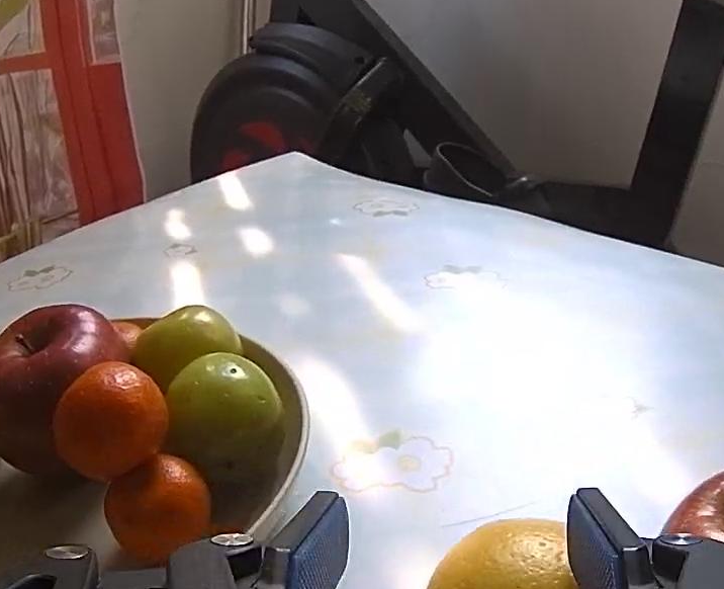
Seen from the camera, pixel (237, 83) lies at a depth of 1115 mm.
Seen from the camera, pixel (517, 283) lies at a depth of 412 mm.
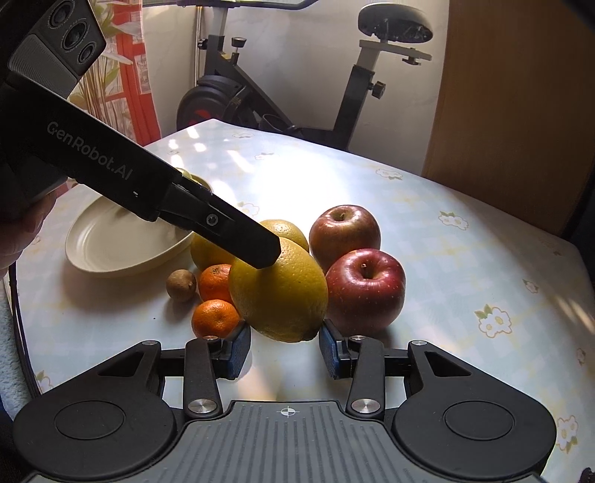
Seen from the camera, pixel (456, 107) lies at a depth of 334 mm.
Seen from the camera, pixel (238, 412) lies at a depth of 57 mm.
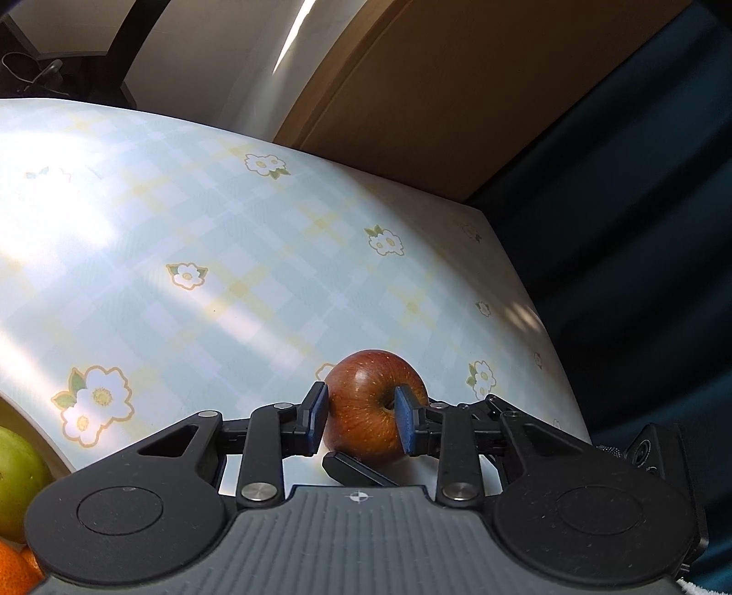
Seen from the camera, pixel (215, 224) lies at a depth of 219 mm.
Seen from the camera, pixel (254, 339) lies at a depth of 195 mm.
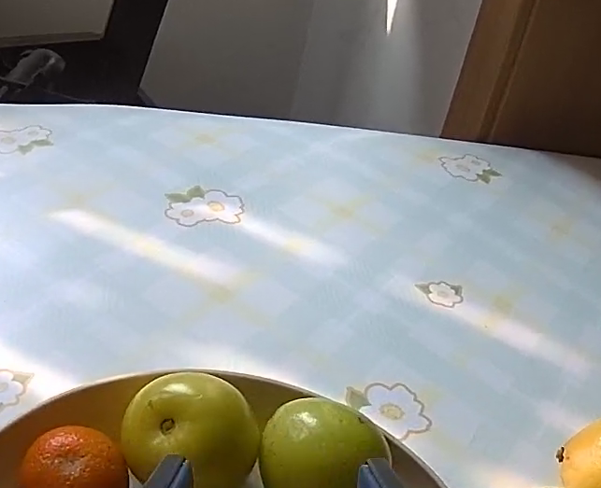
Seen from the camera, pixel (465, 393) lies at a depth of 312 mm.
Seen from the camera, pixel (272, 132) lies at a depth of 473 mm.
